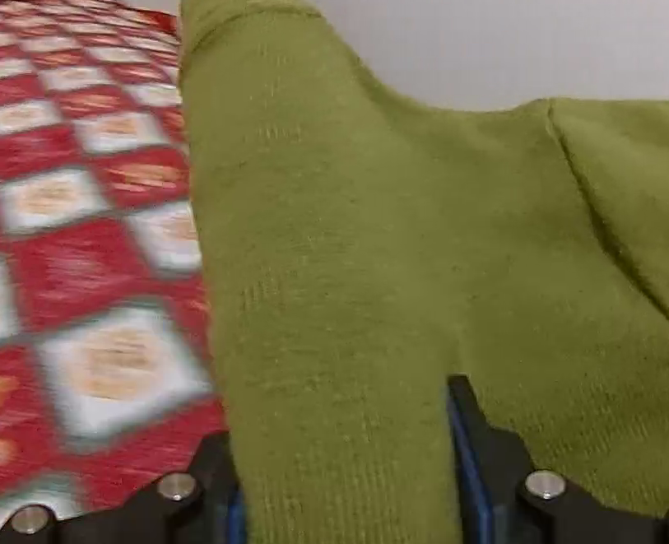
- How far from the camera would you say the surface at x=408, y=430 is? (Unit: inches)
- 3.1 inches
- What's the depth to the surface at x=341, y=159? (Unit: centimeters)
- 10.1 centimeters
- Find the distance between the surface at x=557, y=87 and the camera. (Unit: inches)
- 41.9 inches
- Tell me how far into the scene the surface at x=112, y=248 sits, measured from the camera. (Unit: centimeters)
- 35.0 centimeters
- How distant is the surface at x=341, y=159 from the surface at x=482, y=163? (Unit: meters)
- 0.051 meters
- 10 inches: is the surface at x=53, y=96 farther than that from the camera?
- yes
